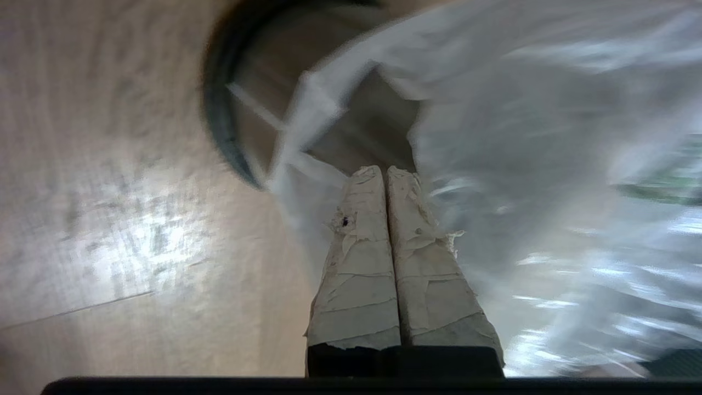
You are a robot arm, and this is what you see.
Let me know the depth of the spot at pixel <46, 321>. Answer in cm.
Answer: 36.0 cm
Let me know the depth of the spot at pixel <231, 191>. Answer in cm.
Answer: 39.7 cm
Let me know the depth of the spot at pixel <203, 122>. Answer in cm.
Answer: 34.3 cm
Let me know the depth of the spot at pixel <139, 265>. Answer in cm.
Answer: 38.2 cm
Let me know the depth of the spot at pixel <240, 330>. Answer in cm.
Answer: 52.2 cm
